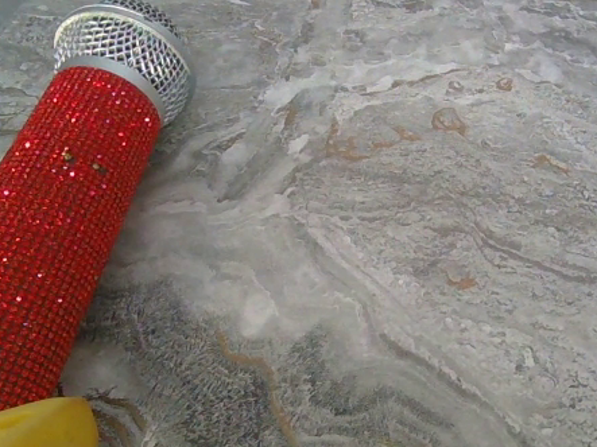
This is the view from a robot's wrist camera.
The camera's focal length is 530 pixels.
Query: Please tell me the depth of the spot at pixel (445, 416) as seen from the camera. Measure in meters.
Result: 0.141 meters.
Query: Depth-wise, the red glitter microphone @ (33, 268) or the spot at pixel (440, 4): which comes first?
Result: The red glitter microphone @ (33, 268).
Query: Which has the larger depth value, the spot at pixel (239, 39) or the spot at pixel (400, 100)?
Result: The spot at pixel (239, 39).
Query: Please determine how far apart the red glitter microphone @ (33, 268) and the spot at pixel (400, 100) are. Measure in meters.
Result: 0.150 meters.
Query: What depth does the camera see the spot at pixel (523, 346) at in meters?
Result: 0.150 meters.
Query: How far back from the lens is the spot at pixel (3, 273) in meters?
Result: 0.144 meters.
Query: the depth at the spot at pixel (353, 318) in meters?
Result: 0.163 meters.
Query: dist the spot at pixel (445, 416) to the spot at pixel (353, 318) in meters?
Result: 0.040 meters.
